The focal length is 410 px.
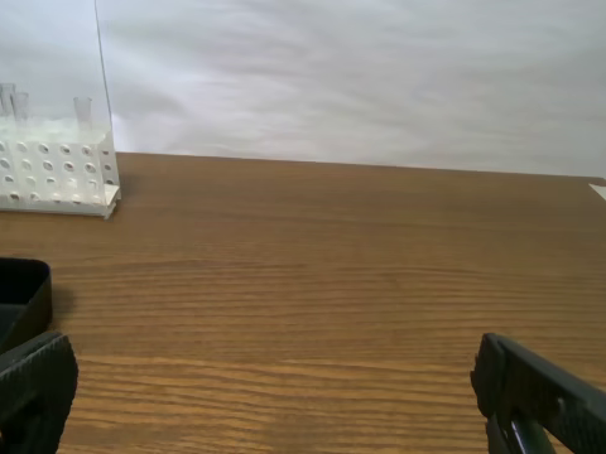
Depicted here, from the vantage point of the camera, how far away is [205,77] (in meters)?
0.559

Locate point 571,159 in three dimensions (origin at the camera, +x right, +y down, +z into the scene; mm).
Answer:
(426, -108, 684)

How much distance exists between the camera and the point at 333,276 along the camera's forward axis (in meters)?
0.406

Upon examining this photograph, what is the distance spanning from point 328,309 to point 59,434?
0.960 feet

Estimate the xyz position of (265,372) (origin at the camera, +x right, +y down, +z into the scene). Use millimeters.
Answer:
(-28, 107, 300)

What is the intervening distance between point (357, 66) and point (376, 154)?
5.43 inches

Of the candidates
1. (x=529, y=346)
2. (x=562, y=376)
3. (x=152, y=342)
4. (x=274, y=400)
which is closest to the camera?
(x=562, y=376)

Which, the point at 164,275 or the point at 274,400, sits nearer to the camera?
the point at 274,400

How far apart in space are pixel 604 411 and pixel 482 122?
639 millimetres

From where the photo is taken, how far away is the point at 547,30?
22.55 inches

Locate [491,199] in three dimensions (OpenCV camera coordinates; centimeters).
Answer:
(26.2, -3.8, 59.2)

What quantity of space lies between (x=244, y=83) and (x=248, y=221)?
21.6 cm

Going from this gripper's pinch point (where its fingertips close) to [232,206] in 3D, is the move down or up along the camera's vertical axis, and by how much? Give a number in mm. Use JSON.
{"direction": "up", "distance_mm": 55}

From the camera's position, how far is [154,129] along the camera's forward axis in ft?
1.933

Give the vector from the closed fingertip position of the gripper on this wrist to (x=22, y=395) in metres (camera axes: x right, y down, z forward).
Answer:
(-0.046, 0.002, -0.025)

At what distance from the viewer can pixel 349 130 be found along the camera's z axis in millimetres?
622

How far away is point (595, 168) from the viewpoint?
2.284 ft

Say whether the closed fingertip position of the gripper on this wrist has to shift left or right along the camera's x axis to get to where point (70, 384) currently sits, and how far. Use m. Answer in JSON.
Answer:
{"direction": "left", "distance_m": 0.046}

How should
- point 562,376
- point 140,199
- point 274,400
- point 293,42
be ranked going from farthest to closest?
1. point 293,42
2. point 140,199
3. point 274,400
4. point 562,376

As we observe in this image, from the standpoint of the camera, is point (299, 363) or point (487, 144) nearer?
point (299, 363)

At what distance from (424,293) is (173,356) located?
0.779 ft

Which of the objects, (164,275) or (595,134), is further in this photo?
(595,134)

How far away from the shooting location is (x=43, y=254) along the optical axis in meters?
0.383

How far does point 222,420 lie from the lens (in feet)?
0.865

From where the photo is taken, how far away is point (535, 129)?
0.650 metres

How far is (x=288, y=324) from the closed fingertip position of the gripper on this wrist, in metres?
0.252

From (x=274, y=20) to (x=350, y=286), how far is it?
1.181 feet
